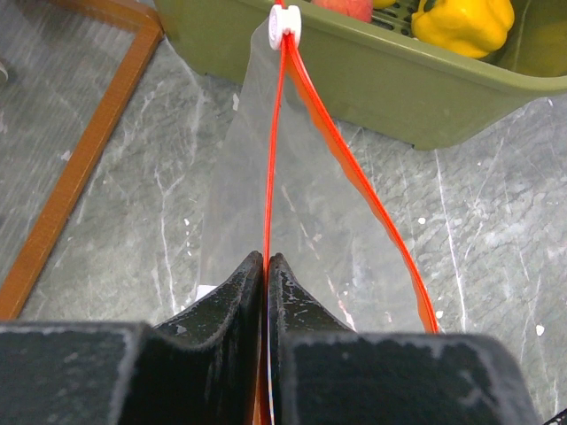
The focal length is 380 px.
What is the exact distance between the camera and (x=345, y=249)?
0.382 meters

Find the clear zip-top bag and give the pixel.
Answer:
(306, 204)

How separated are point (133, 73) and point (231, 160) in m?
0.129

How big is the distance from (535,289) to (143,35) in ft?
1.575

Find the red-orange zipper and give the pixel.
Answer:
(351,169)

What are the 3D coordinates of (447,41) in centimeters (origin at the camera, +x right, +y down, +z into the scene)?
(16.8, -17.5, 39.0)

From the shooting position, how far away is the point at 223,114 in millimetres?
402

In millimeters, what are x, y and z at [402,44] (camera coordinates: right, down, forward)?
(77, -108, 246)

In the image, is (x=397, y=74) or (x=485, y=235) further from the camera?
(x=485, y=235)

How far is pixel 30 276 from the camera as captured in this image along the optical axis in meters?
0.324

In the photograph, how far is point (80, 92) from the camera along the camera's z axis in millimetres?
389

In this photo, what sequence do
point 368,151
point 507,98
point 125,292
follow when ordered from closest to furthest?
point 507,98 → point 125,292 → point 368,151

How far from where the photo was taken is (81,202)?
0.365 m

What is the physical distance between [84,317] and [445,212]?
36.7cm

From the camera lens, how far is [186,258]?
0.363 metres

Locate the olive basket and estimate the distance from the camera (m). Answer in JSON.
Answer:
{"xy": [438, 98], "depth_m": 0.296}

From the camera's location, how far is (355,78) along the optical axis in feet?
1.002

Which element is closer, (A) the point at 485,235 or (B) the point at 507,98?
(B) the point at 507,98

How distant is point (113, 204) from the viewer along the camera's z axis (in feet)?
1.206

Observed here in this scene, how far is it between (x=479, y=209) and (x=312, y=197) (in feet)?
0.596
